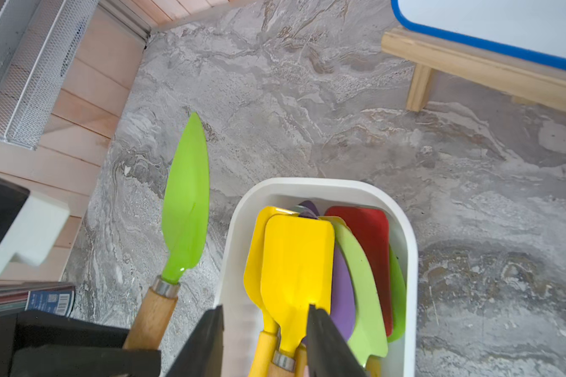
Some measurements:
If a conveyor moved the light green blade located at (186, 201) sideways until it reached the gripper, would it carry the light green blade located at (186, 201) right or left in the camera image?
Right.
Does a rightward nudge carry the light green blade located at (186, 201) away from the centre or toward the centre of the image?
Toward the centre.
